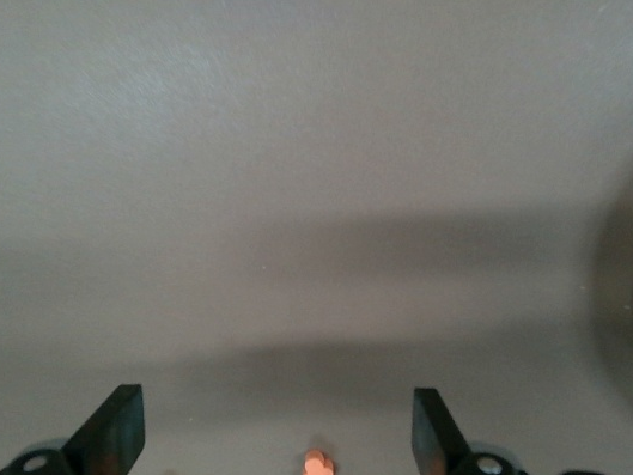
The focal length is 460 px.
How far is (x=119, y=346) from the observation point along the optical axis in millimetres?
237

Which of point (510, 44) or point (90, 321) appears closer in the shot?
point (510, 44)

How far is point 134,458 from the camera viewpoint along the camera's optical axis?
143mm

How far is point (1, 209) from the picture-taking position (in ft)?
0.746

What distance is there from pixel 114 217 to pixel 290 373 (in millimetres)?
118

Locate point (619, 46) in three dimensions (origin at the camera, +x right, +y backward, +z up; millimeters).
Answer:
(138, -210, 88)

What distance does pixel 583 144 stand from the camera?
0.217 meters

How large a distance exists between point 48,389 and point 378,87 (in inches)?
9.00

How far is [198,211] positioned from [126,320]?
2.68 inches

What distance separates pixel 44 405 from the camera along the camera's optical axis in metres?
0.244

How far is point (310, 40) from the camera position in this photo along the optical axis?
0.212 meters

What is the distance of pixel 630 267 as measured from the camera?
22.5 cm

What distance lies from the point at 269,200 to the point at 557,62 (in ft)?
0.485

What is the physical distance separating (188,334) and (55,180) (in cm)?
10.1

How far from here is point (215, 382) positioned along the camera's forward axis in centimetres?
24.0

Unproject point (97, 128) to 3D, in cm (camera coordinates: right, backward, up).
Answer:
(-10.6, -22.0, 5.2)

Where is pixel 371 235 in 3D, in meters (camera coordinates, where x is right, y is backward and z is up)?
(0.027, -0.226, 0.001)

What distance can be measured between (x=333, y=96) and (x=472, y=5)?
0.245ft

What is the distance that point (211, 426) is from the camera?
0.799ft

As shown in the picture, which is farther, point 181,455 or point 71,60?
point 181,455
